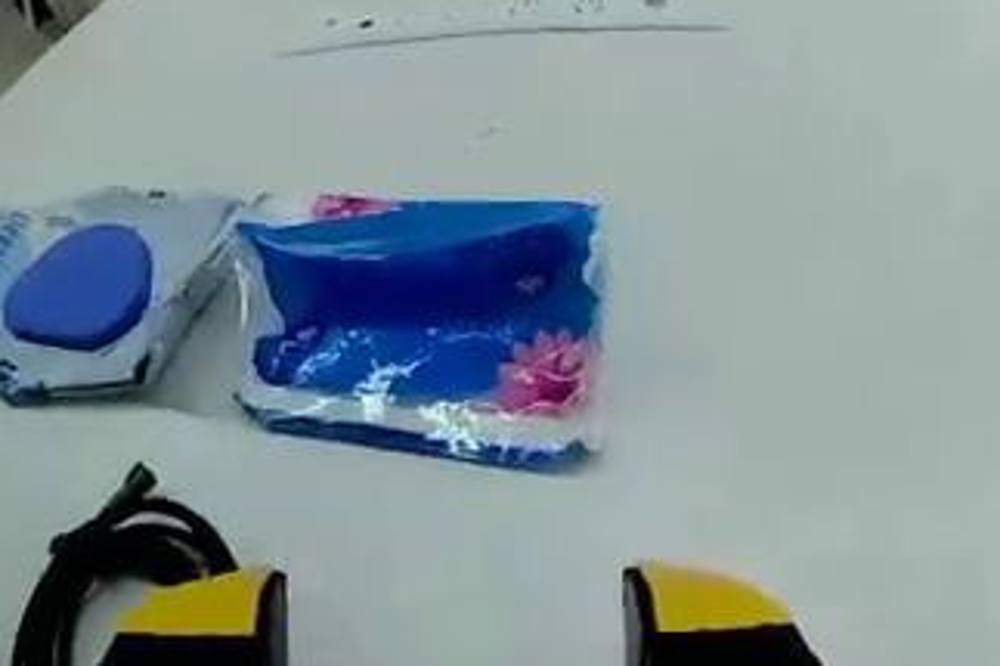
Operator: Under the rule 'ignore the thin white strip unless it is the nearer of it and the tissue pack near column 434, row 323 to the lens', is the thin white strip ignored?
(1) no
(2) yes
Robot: 2
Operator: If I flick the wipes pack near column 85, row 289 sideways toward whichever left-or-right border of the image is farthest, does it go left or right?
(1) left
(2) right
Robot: 2
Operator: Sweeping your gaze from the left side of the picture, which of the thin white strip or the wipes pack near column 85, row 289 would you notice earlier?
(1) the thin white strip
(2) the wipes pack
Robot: 2
